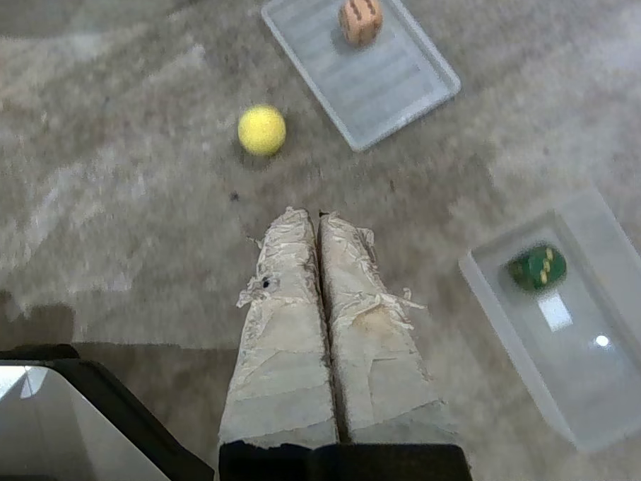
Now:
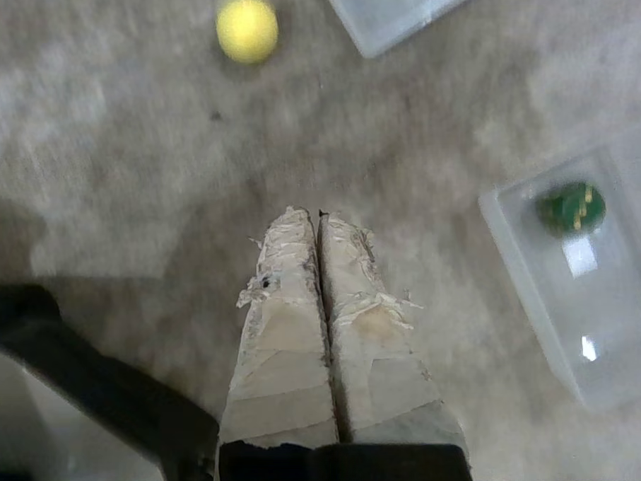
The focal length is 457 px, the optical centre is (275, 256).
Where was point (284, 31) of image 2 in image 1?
[290, 132]
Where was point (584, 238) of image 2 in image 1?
[555, 295]
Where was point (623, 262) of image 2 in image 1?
[595, 317]
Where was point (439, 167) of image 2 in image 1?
[422, 237]
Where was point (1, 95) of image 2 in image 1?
[60, 181]
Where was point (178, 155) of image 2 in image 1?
[202, 228]
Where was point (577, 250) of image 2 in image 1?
[551, 306]
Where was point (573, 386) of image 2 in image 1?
[565, 430]
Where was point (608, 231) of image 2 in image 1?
[575, 289]
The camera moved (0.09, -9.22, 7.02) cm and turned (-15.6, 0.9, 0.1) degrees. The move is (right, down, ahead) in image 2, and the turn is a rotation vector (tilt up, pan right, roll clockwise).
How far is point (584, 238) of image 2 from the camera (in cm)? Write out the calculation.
In image 1: (555, 295)
Lens distortion: small
With the camera's turn undone = (555, 295) rotated by (15.6, -0.9, -0.1) degrees = (549, 169)
Disparity in y = 169 - 238 = -69 px
Pixels from centre = 169 - 256 = -87 px
Depth = (focal length * move down - pixels from centre * move ahead) / disparity = (457 * (-9.22) - (-87) * 7.02) / (-69) = (-4213.54 - (-610.74)) / (-69) = -3602.8 / (-69) = 52.2 cm
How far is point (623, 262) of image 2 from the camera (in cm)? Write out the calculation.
In image 1: (595, 317)
Lens distortion: small
With the camera's turn undone = (595, 317) rotated by (15.6, -0.9, -0.1) degrees = (585, 191)
Disparity in y = 191 - 262 = -71 px
Pixels from centre = 191 - 256 = -65 px
Depth = (focal length * move down - pixels from centre * move ahead) / disparity = (457 * (-9.22) - (-65) * 7.02) / (-71) = (-4213.54 - (-456.3)) / (-71) = -3757.24 / (-71) = 52.9 cm
